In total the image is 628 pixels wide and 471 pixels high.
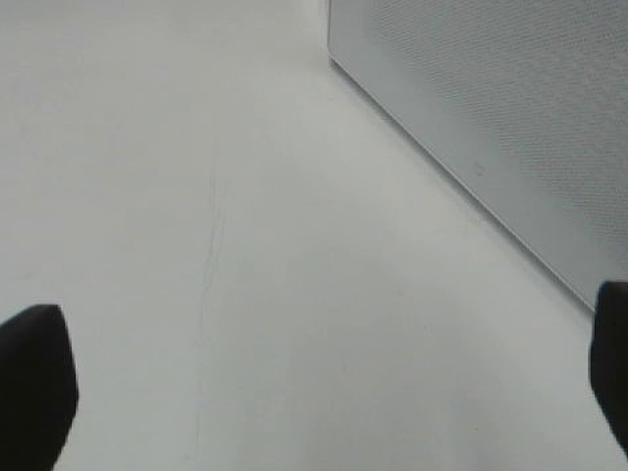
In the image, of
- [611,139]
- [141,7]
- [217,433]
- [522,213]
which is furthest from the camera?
[141,7]

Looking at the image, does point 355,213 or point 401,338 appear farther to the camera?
point 355,213

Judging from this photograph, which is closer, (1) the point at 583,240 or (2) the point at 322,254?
(1) the point at 583,240

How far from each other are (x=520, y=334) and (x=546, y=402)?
0.135ft

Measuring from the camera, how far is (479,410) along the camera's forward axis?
0.369m

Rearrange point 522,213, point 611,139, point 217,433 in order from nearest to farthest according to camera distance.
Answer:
point 611,139, point 217,433, point 522,213

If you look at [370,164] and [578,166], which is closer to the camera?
[578,166]

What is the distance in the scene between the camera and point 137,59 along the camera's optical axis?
53.9 cm

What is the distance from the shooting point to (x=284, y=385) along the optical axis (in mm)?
378

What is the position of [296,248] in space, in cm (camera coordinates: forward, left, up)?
(43.1, 1.2, -0.8)

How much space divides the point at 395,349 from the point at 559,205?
0.413 feet

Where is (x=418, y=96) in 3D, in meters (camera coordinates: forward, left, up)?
(0.446, -0.072, 0.096)

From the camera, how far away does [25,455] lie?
0.109 m

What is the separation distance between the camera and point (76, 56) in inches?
21.31

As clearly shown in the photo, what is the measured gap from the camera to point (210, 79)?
52.5cm

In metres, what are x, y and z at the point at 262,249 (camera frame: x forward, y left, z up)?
(0.430, 0.033, -0.009)

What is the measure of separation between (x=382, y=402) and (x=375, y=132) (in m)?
0.208

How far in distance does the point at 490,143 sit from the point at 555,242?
72 millimetres

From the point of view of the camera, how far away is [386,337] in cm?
39.4

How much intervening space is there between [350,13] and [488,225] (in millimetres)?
185

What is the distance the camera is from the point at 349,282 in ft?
1.363

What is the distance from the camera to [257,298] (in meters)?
0.409

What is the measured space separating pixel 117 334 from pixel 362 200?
0.179 meters
